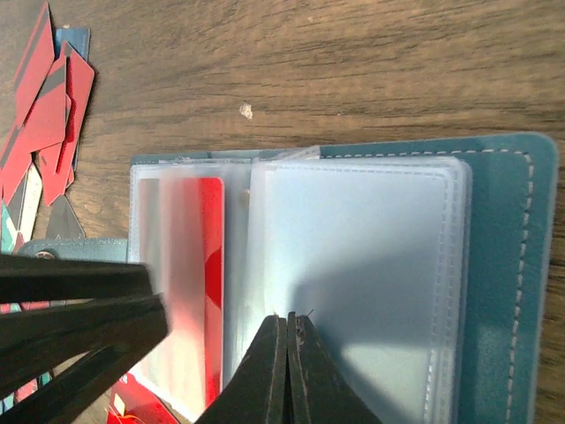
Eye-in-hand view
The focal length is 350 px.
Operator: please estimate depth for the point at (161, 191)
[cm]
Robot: 13.2 cm
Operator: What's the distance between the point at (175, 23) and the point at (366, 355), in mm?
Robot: 148 mm
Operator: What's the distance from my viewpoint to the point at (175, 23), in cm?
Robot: 14.7 cm
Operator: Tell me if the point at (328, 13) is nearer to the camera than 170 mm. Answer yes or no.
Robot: yes
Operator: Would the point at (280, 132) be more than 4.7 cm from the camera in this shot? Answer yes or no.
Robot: yes
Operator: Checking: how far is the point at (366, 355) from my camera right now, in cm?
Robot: 8.4 cm
